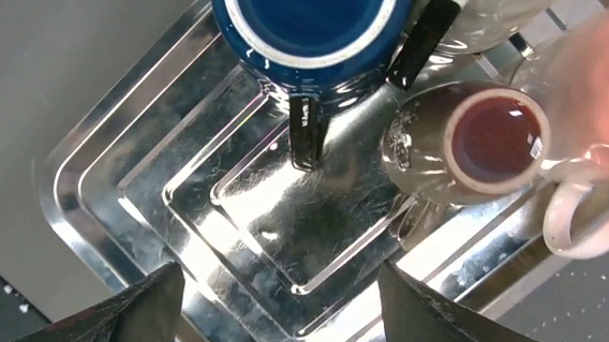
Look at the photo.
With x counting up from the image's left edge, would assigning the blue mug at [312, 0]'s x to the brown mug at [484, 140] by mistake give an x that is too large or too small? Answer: too small
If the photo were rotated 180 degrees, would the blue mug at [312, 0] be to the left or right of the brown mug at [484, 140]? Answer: right
